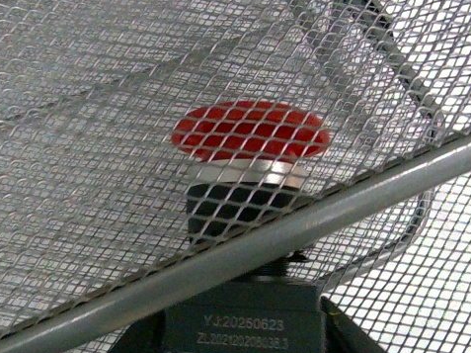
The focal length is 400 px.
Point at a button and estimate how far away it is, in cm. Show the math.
Position in the image: (250, 132)
Opposite edges: (174, 129), (328, 133)
Apparent span = √((328 − 174)² + (133 − 129)²) = 154 px
True span ≈ 3.3 cm
Distance = focal length × true span ÷ apparent span = 400 × 3.3 ÷ 154 = 8.6 cm
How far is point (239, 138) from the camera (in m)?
0.086
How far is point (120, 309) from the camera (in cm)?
7.7
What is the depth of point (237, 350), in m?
0.074
